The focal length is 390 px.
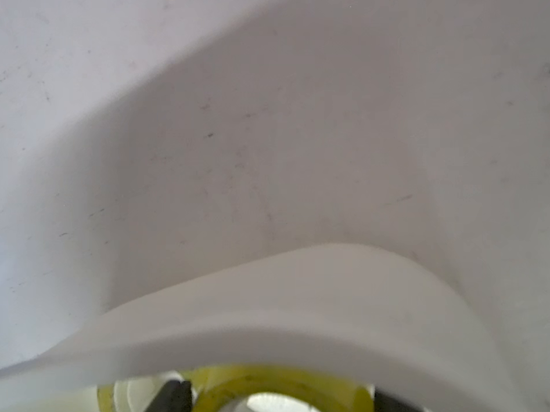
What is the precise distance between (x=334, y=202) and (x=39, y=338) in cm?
13.8

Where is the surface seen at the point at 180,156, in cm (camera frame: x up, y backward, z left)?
(1.6, -12.6, 3.0)

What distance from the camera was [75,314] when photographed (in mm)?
159

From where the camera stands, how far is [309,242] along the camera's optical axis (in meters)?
0.121

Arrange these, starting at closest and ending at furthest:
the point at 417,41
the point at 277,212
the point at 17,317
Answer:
1. the point at 417,41
2. the point at 277,212
3. the point at 17,317

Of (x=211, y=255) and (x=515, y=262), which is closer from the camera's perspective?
(x=515, y=262)

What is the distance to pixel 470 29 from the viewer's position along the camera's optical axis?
9.4cm

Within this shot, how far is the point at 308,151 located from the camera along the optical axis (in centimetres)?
11.4

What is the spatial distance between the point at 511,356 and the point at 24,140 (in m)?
0.172

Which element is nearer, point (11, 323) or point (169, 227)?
point (169, 227)

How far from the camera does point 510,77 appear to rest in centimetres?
9.5

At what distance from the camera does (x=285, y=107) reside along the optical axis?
0.369 feet

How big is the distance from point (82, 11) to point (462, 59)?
4.55 inches

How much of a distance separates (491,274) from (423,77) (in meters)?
0.053

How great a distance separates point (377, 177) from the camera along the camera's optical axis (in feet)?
0.361

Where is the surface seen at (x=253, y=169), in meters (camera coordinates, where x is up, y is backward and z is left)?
(0.011, -0.120, 0.006)

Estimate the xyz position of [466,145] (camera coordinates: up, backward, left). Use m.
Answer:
(0.015, -0.101, -0.051)

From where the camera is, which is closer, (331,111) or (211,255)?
(331,111)

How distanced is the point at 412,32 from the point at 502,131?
0.108ft

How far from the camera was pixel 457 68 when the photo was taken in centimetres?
9.7

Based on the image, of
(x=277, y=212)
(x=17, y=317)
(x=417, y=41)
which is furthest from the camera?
(x=17, y=317)

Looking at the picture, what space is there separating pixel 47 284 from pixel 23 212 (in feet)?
0.094

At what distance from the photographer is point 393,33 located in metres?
0.099
